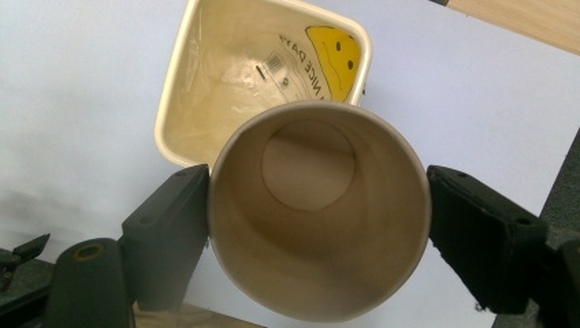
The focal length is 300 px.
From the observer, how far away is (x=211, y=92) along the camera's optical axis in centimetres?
35.1

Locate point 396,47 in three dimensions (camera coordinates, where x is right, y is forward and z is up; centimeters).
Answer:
(14.0, 38.8, 15.3)

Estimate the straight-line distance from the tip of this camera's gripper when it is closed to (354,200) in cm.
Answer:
4.6

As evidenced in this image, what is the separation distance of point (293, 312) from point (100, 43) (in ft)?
1.41

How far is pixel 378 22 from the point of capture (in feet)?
1.26

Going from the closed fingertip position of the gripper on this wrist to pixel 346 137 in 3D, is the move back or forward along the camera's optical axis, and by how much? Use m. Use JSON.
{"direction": "forward", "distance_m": 0.045}

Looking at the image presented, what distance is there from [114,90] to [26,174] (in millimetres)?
166

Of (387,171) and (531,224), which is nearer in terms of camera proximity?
(531,224)

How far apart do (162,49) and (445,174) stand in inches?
15.42

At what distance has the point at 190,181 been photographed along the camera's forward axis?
8.2cm

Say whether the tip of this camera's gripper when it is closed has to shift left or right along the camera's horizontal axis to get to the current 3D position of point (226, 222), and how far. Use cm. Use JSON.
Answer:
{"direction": "left", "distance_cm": 2.9}

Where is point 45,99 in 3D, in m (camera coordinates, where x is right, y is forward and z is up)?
(-0.319, 0.386, 0.085)

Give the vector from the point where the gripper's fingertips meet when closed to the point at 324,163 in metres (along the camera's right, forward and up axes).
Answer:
(0.011, 0.053, 0.007)

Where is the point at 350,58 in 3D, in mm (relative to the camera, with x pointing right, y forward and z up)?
(54, 263, 94)

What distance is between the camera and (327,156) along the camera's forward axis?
0.541 ft

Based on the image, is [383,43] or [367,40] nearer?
[367,40]

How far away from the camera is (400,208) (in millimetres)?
97

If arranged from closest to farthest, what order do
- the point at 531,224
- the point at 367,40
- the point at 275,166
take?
the point at 531,224, the point at 275,166, the point at 367,40

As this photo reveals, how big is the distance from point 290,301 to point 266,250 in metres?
0.02

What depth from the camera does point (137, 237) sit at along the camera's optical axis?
0.06 metres

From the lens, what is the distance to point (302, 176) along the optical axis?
0.548 feet

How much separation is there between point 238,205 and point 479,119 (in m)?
0.41

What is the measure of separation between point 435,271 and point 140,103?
47.0 centimetres

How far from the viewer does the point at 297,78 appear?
14.32 inches

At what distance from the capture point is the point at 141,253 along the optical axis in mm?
62

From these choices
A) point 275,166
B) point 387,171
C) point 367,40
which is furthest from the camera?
point 367,40

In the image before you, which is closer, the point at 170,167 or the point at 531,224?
the point at 531,224
